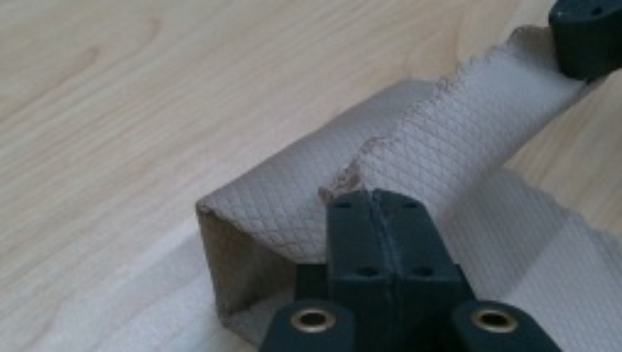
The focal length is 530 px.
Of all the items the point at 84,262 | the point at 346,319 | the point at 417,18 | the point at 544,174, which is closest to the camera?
the point at 346,319

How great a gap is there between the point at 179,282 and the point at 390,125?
9.0 cm

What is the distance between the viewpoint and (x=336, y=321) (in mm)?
67

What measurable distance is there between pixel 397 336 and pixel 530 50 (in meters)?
0.117

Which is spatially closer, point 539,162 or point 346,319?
point 346,319

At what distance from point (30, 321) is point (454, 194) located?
128 millimetres

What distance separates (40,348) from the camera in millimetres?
150

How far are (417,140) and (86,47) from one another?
180mm

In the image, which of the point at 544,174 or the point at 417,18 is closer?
the point at 544,174

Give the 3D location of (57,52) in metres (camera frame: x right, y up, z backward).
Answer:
(-0.108, 0.053, -0.230)

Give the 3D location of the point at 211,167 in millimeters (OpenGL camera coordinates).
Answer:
(-37, 3, -200)

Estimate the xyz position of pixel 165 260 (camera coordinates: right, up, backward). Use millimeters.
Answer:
(-48, -28, -173)

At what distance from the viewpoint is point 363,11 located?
0.279 meters

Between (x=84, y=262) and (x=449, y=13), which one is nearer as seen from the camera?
(x=84, y=262)

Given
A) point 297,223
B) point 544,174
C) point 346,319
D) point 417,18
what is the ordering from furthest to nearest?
point 417,18 → point 544,174 → point 297,223 → point 346,319

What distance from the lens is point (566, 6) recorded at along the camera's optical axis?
0.512ft

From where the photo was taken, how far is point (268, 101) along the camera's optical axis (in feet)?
0.744

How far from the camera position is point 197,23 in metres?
0.255

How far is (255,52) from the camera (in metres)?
0.246

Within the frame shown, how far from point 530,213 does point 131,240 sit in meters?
0.148

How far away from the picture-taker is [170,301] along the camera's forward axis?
16.4 cm

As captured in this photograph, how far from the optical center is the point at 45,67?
22.3cm

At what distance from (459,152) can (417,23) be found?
184mm
